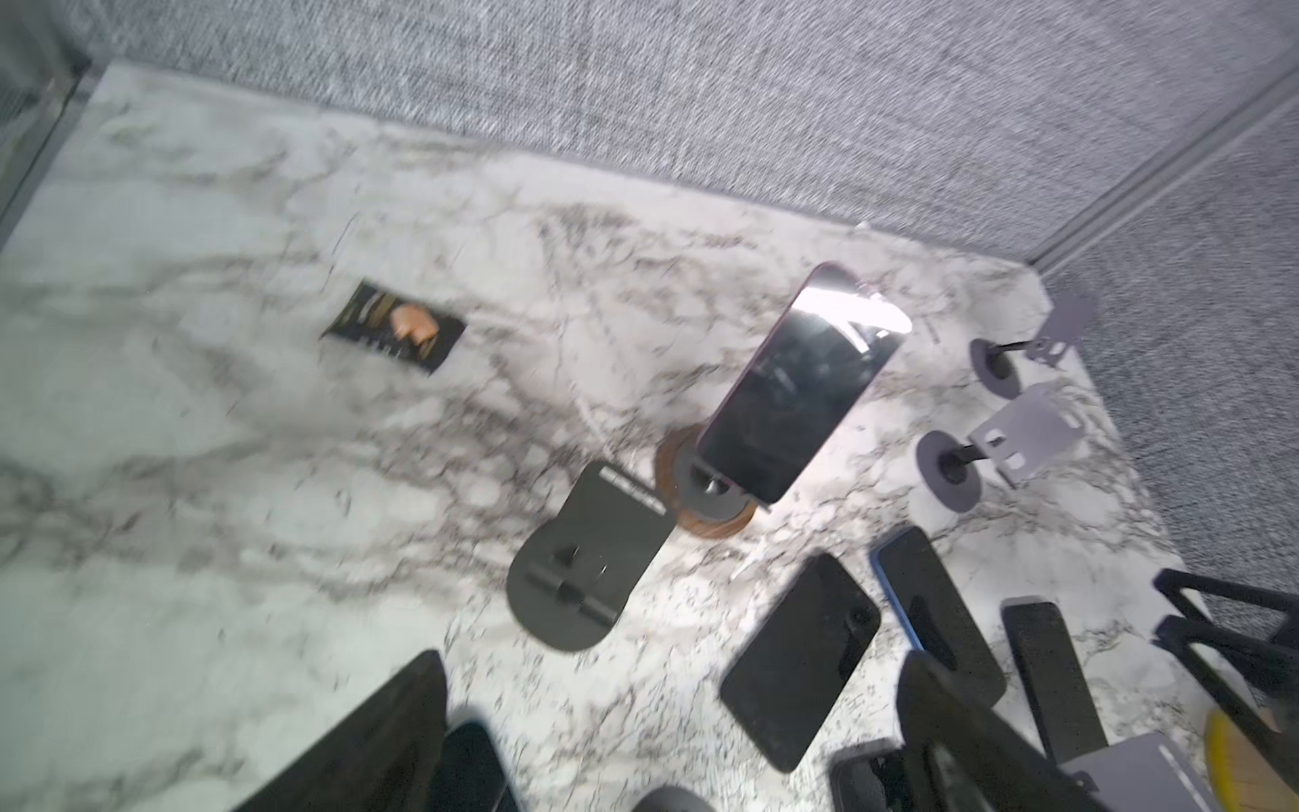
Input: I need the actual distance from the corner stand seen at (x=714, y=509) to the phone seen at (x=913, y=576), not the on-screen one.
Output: 194 millimetres.
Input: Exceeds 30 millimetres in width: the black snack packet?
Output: Yes.
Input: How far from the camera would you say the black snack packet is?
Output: 326 millimetres.
